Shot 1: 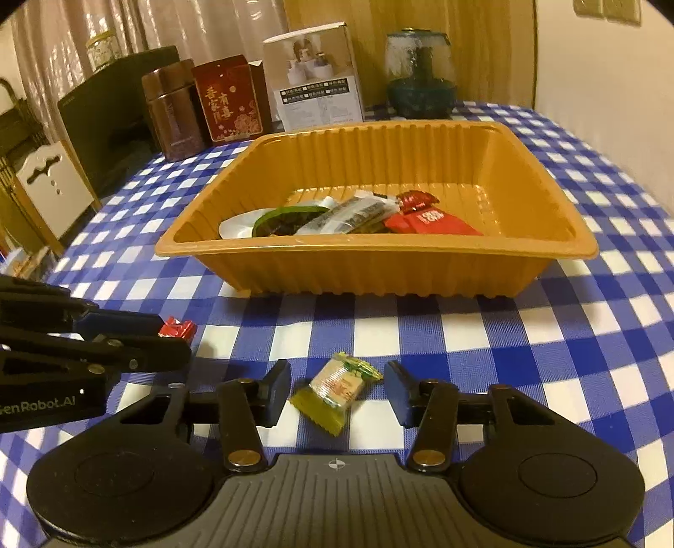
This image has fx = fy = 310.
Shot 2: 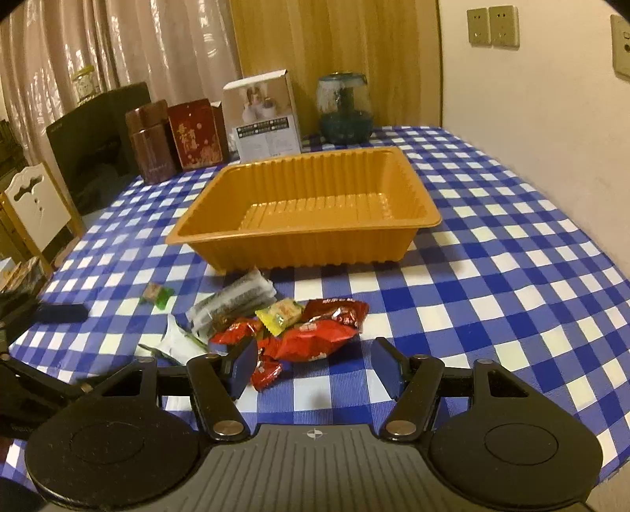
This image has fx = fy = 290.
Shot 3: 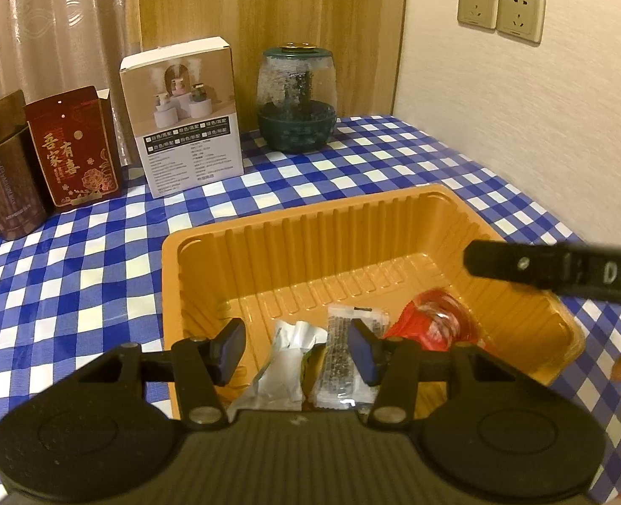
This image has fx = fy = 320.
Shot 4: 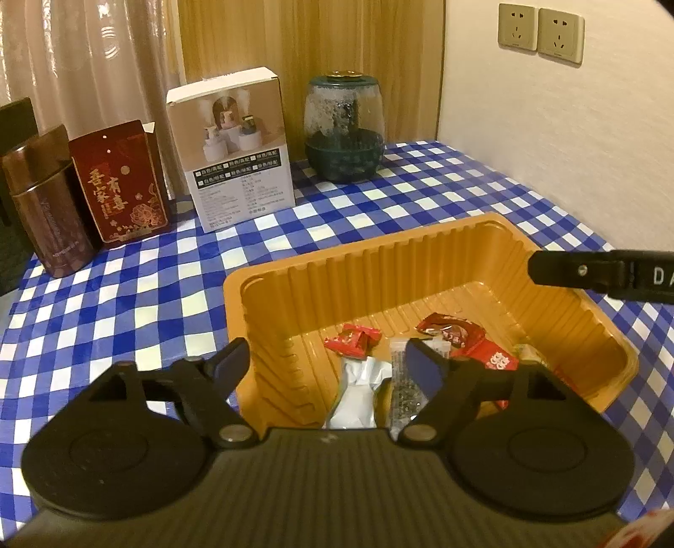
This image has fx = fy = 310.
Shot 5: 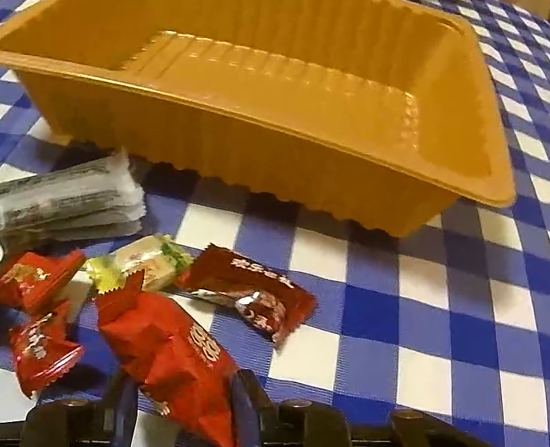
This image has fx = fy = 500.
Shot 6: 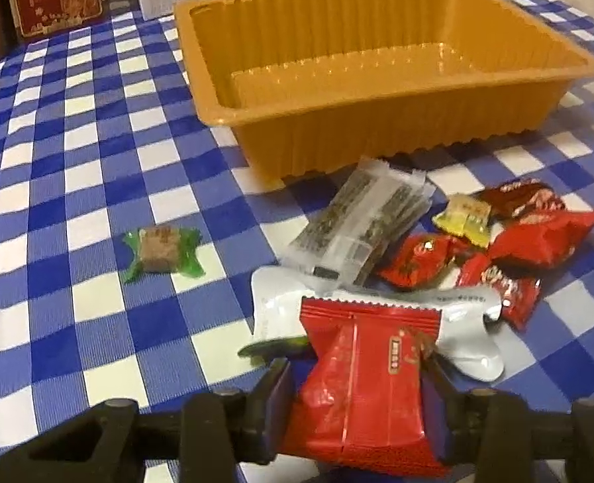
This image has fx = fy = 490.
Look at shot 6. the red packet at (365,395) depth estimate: 14 cm
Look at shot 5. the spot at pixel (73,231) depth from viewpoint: 22 cm
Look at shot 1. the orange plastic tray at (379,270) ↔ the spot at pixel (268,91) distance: 49 cm
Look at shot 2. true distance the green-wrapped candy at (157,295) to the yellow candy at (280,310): 15 cm
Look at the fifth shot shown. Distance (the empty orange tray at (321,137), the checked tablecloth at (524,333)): 15 cm
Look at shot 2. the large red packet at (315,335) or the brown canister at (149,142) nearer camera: the large red packet
